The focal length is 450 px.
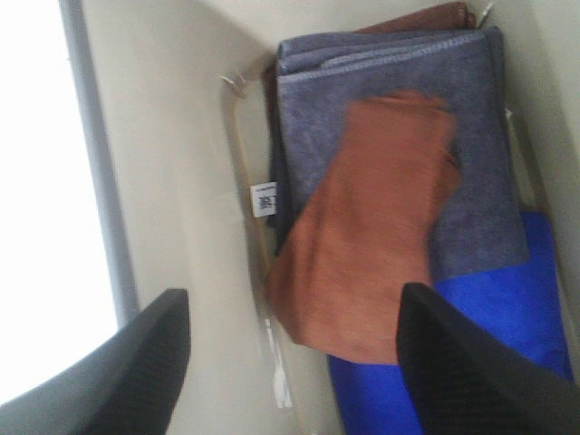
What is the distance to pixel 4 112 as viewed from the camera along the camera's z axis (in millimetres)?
373

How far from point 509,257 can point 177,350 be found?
0.832 ft

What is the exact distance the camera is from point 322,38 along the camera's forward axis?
34.2 cm

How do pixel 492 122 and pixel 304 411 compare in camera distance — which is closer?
pixel 492 122

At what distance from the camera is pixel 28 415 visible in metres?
0.064

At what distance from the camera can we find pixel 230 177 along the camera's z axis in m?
0.376

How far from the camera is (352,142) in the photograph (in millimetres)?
326

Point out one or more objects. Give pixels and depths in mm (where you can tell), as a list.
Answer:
- folded rust-brown towel (362, 236)
- blue towel (515, 308): 293 mm
- grey towel (391, 81): 329 mm
- dark brown towel (426, 15)

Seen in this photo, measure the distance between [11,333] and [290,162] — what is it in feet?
0.947

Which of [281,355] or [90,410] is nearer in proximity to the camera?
[90,410]

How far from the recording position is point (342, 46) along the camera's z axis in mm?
338

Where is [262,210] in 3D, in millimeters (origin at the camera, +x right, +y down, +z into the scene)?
(-23, 7, 374)

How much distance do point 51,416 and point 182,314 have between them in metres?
0.048

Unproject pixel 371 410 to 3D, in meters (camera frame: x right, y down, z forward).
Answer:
(0.058, 0.149, 0.325)

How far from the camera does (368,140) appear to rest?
0.322 m

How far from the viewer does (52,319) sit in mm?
393

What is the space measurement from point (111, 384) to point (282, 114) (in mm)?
282

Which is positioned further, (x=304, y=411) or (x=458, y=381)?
(x=304, y=411)
